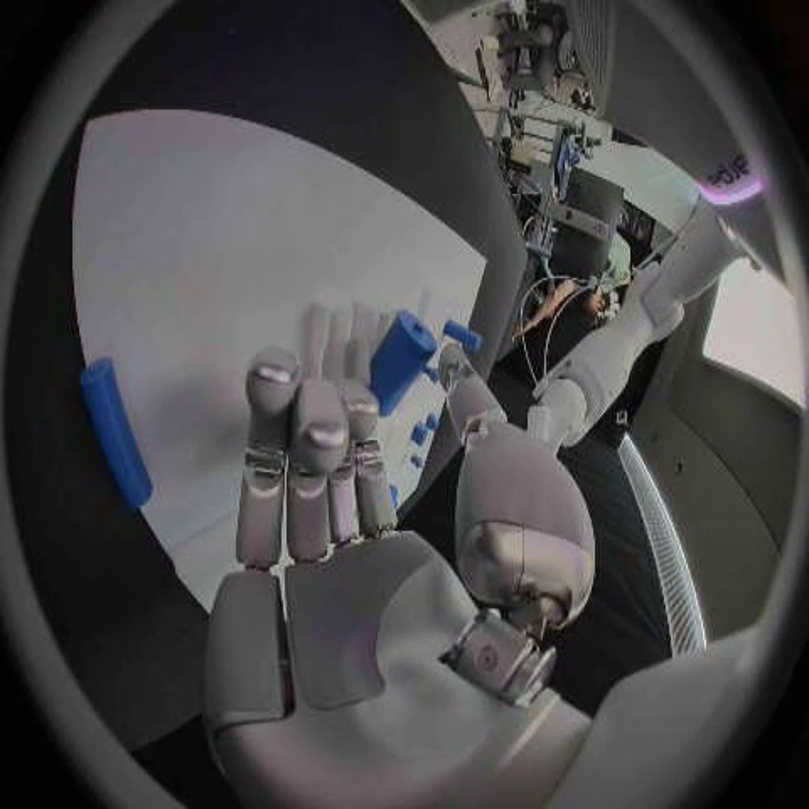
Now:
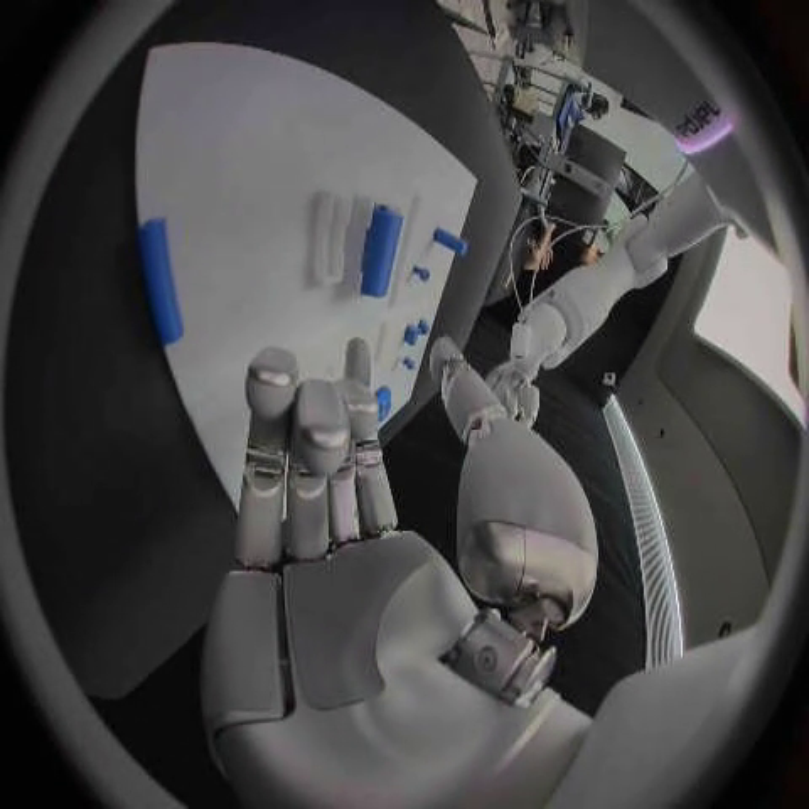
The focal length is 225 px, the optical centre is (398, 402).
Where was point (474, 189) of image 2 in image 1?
[484, 270]
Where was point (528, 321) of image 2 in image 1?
[545, 399]
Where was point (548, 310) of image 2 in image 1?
[566, 386]
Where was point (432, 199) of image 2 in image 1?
[442, 290]
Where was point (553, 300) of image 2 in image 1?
[570, 372]
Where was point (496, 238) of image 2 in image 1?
[505, 305]
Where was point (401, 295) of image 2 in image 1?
[409, 399]
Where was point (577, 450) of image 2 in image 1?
[594, 500]
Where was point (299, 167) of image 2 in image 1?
[279, 291]
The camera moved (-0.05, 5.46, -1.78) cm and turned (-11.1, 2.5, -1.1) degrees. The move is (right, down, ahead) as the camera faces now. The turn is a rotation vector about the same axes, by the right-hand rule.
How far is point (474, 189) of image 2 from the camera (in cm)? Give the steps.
In image 1: (484, 270)
Lens distortion: too large to triangulate
Estimated depth: about 29.0 cm
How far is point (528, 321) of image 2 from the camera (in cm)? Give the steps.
In image 1: (545, 399)
Lens distortion: too large to triangulate
Estimated depth: about 36.6 cm
